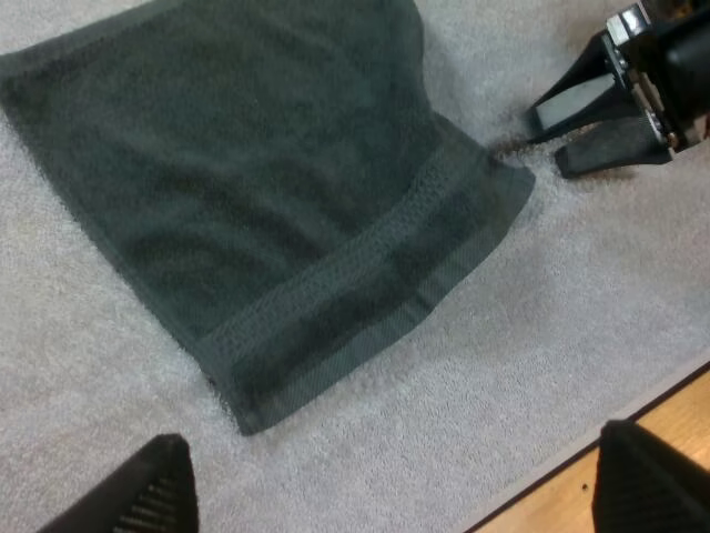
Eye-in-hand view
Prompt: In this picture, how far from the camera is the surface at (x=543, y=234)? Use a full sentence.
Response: The surface at (x=543, y=234) has a depth from the camera of 48.3 centimetres.

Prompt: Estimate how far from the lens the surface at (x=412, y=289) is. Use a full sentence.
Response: The camera is separated from the surface at (x=412, y=289) by 44.2 centimetres.

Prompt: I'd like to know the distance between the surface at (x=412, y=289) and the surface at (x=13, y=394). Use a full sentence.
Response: The real-world distance between the surface at (x=412, y=289) and the surface at (x=13, y=394) is approximately 23.9 centimetres.

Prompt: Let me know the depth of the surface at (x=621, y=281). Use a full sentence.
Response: Along the camera's viewing axis, the surface at (x=621, y=281) is 48.8 centimetres out.

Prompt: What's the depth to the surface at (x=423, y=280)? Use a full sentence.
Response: The surface at (x=423, y=280) is at a depth of 44.6 centimetres.

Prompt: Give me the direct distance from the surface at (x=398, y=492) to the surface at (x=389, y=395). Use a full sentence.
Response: The distance from the surface at (x=398, y=492) to the surface at (x=389, y=395) is 5.7 centimetres.

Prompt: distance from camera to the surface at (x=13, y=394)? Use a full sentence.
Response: Seen from the camera, the surface at (x=13, y=394) lies at a depth of 36.9 centimetres.

